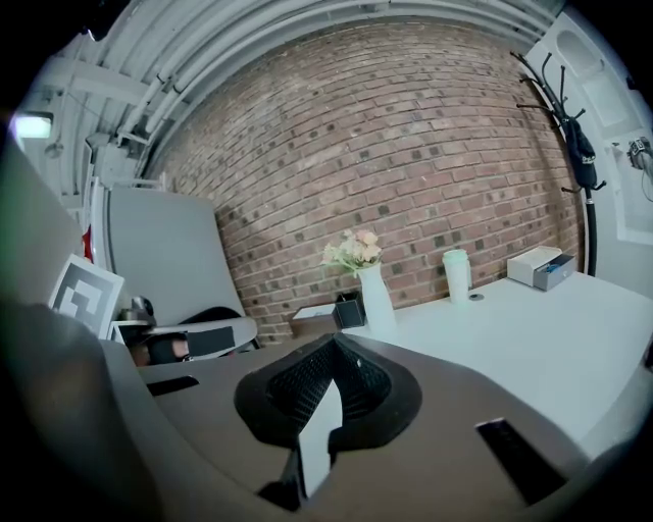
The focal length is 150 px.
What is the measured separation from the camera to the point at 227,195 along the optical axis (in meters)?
0.710

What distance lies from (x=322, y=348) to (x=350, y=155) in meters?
0.663

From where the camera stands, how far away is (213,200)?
0.738 metres

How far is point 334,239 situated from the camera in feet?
2.034

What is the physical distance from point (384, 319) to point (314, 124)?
2.732 feet

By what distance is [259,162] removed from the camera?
63.6cm

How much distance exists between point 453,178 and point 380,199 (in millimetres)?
316

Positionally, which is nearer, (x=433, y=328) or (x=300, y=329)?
(x=433, y=328)

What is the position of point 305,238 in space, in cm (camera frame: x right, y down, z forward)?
(-10.8, -9.5, 64.7)

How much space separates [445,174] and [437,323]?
0.551 metres

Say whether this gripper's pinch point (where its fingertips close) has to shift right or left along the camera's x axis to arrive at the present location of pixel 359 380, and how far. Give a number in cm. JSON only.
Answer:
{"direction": "right", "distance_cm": 2.3}

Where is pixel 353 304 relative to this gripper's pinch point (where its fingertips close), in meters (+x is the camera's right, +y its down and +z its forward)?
(0.090, 0.110, 0.447)

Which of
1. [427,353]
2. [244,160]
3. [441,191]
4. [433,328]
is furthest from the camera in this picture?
[244,160]

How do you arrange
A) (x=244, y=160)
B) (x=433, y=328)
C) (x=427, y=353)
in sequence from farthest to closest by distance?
1. (x=244, y=160)
2. (x=433, y=328)
3. (x=427, y=353)

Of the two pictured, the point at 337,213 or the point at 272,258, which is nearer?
the point at 337,213

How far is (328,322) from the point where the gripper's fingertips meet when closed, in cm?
47.1

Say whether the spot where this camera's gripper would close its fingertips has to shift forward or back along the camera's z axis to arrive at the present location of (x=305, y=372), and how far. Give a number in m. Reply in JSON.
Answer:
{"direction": "back", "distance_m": 0.032}

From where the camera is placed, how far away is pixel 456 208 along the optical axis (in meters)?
0.486

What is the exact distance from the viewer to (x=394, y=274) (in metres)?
0.588

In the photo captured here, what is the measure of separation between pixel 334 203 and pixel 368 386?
605 millimetres

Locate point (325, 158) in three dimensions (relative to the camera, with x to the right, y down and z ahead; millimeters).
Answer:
(-21, -420, 569)

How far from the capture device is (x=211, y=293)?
56.8 centimetres

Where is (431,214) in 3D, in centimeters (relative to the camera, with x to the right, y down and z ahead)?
(38.2, -17.4, 51.6)

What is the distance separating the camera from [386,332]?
48.1 cm

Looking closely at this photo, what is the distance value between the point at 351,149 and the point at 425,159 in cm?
29.8

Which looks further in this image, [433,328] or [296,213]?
[296,213]

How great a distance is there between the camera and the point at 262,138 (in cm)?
61.1
